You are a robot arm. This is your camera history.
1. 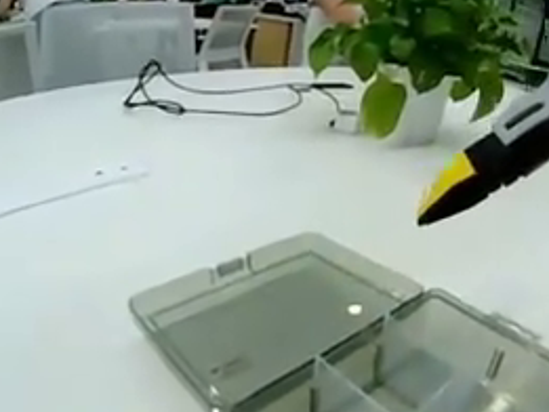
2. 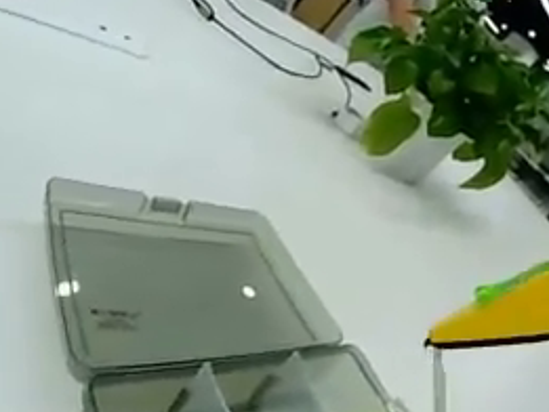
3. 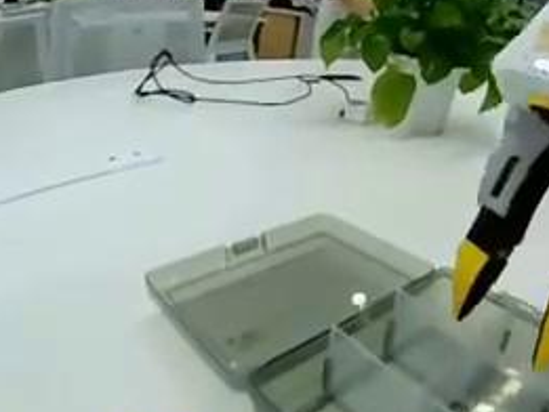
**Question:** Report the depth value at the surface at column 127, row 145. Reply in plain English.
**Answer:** It's roughly 573 millimeters from the lens.

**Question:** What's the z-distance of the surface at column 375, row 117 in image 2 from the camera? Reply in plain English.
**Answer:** Close to 615 millimeters.

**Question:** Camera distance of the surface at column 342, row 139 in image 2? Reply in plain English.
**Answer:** Somewhere near 662 millimeters.

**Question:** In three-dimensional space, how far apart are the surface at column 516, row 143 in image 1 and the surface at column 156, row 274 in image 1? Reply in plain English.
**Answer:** The distance is about 279 millimeters.

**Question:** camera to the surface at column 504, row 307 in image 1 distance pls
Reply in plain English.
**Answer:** Depth: 318 millimeters.

